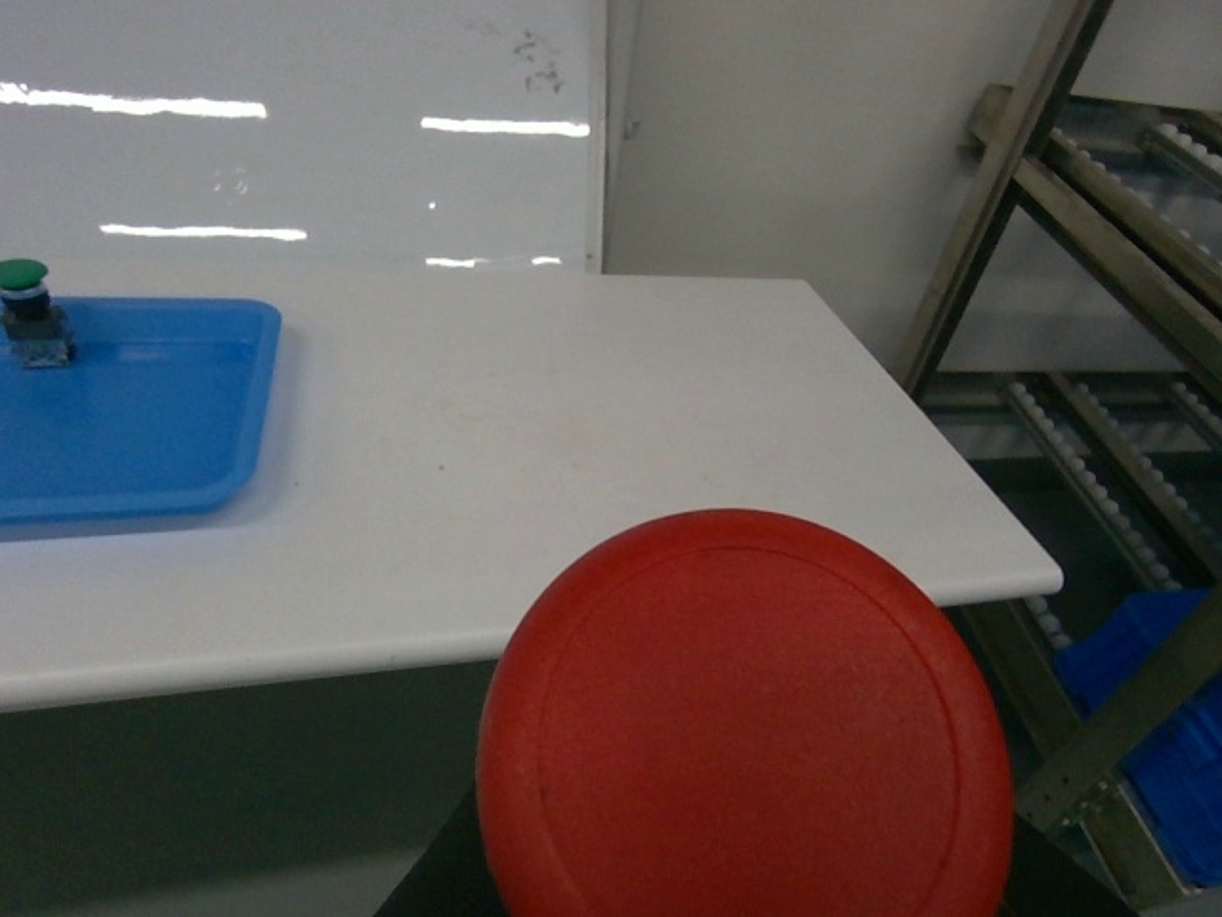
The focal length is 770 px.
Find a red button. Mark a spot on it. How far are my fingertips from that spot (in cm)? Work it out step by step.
Where the fingertips would meet: pixel (695, 650), depth ≈ 10.0 cm
Red button: pixel (743, 717), depth ≈ 6.7 cm
Ahead = object depth - fingertip depth = 6.7 - 10.0 = -3.3 cm
Right of the fingertips ≈ 0.1 cm
Down from the fingertips ≈ -0.1 cm
Straight-line distance = √(ahead² + right² + down²) = √((-3.3)² + 0.1² + (-0.1)²) = 3.3 cm
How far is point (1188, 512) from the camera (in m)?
1.422
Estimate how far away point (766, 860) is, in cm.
6.3
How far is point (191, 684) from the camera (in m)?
0.425
